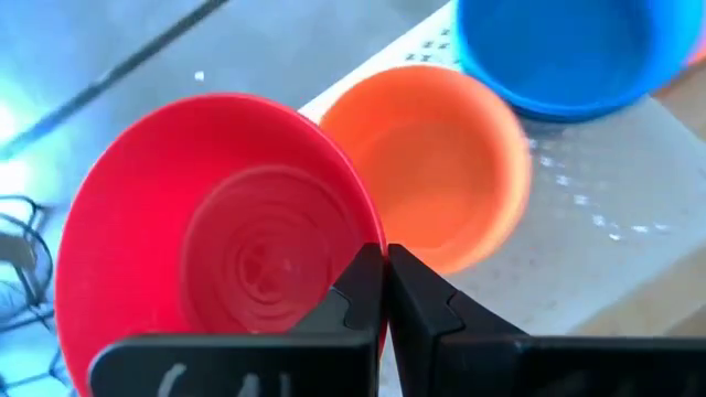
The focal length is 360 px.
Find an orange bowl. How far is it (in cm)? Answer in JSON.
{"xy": [427, 132], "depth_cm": 23.8}
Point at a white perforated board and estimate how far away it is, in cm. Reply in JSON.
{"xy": [613, 222], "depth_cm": 35.3}
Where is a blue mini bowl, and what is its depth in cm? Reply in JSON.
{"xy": [569, 56], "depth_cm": 23.5}
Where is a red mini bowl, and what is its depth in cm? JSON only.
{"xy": [224, 220], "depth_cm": 14.7}
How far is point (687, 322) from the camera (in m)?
0.324
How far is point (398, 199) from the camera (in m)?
0.239
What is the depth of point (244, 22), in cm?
52.2
